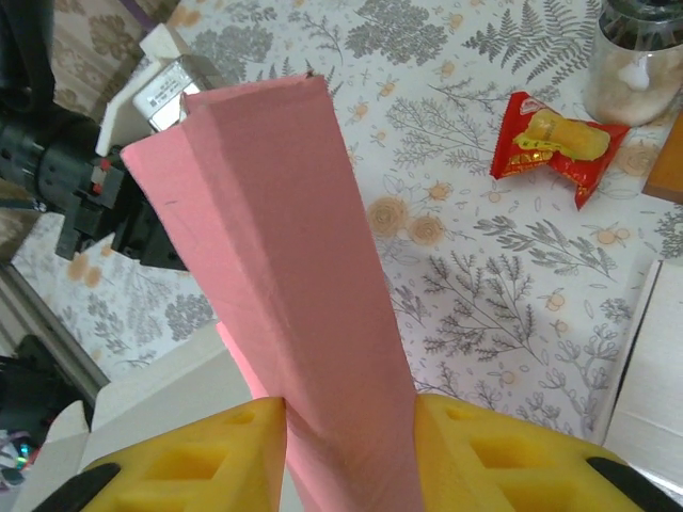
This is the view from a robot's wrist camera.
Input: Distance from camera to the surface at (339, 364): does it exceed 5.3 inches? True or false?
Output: false
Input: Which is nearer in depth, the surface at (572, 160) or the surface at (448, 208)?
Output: the surface at (572, 160)
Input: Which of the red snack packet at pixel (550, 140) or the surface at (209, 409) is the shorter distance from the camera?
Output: the surface at (209, 409)
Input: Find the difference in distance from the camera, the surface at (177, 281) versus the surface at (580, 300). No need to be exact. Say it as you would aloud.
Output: seven inches
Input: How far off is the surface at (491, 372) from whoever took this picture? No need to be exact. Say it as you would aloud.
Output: thirteen inches
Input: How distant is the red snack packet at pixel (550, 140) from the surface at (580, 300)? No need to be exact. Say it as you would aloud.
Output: five inches
